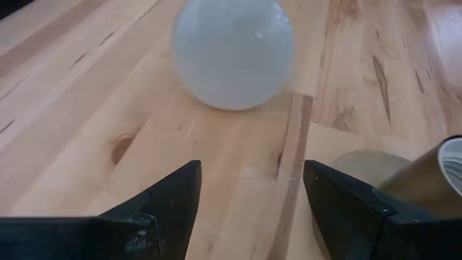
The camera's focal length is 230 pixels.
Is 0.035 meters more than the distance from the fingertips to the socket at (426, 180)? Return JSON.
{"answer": false}
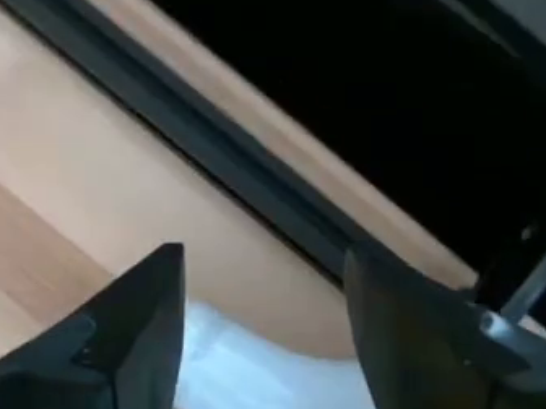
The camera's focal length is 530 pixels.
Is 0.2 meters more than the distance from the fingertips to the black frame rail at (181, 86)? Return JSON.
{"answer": true}
